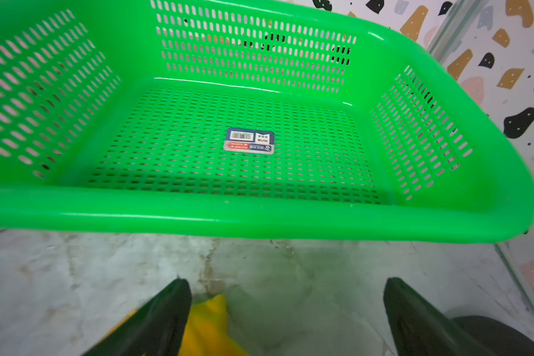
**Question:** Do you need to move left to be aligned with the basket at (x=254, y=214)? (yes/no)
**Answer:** yes

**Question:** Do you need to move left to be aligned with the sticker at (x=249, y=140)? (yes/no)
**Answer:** yes

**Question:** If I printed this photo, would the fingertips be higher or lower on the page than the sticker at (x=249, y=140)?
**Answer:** lower

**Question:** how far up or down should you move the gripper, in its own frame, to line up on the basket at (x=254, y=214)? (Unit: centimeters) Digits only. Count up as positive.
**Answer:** 3.5

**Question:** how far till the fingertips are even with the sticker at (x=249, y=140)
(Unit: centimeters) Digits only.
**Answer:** 16.3

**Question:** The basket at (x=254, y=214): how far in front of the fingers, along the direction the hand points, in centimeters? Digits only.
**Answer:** 0.6

